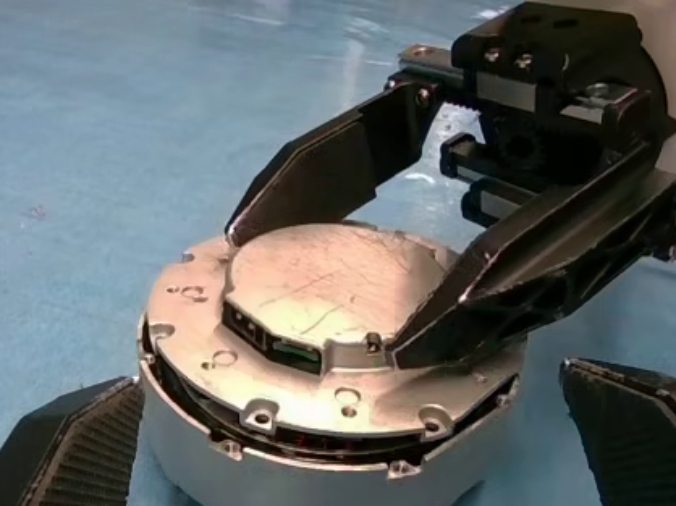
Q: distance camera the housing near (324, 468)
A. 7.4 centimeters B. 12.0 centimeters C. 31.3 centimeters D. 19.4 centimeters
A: B
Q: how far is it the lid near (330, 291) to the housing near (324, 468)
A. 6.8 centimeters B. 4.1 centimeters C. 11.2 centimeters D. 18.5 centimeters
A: B
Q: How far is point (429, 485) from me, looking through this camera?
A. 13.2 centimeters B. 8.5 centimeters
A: A
